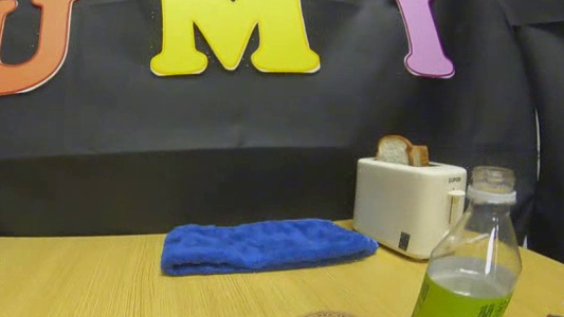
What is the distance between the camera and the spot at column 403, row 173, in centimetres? Roughly 49.9 centimetres from the viewpoint.
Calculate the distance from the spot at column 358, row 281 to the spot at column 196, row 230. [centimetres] Roughly 26.4 centimetres in a straight line.
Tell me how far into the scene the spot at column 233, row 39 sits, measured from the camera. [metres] Maybe 0.610 metres.
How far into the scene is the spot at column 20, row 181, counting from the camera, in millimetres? 482 millimetres or so.
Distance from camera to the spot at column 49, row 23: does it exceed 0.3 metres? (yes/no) yes
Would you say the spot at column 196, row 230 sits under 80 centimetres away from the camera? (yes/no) yes
